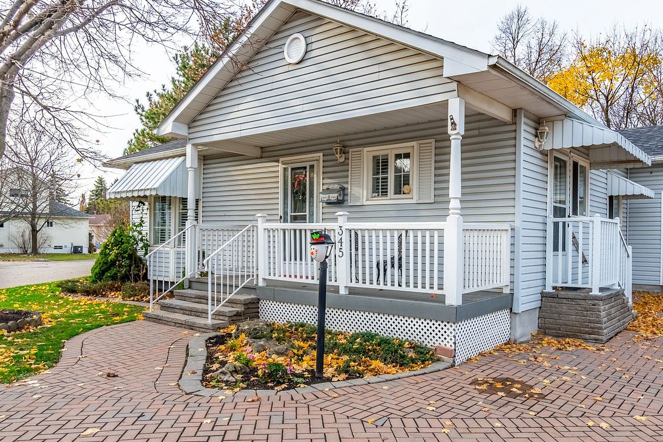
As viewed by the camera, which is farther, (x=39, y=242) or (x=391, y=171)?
(x=39, y=242)

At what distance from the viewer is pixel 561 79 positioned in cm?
2393

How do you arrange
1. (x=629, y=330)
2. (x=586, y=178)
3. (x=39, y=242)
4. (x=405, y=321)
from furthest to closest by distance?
(x=39, y=242)
(x=586, y=178)
(x=629, y=330)
(x=405, y=321)

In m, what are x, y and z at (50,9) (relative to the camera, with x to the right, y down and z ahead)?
(-4.28, -3.24, 8.13)

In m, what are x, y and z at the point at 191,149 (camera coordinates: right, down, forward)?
(-2.85, -1.46, 10.52)

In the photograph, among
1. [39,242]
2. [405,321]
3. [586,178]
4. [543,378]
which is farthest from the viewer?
[39,242]

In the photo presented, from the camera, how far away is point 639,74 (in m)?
23.4

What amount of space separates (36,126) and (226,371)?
659 cm

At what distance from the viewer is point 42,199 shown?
36.4m

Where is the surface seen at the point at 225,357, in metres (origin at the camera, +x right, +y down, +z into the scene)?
(-1.41, 1.86, 6.65)

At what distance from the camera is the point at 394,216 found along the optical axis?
9.24 m

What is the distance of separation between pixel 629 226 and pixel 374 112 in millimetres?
9444

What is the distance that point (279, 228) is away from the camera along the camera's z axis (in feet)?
28.1

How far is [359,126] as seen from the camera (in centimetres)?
900

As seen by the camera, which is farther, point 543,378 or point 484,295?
point 484,295

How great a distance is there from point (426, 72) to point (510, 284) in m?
3.54

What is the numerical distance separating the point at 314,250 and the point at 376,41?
138 inches

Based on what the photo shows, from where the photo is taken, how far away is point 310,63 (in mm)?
8599

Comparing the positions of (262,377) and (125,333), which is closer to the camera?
(262,377)

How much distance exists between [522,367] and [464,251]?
1815mm

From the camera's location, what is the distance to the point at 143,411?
4703mm

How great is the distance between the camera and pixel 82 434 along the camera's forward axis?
4177mm

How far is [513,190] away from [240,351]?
16.0 ft
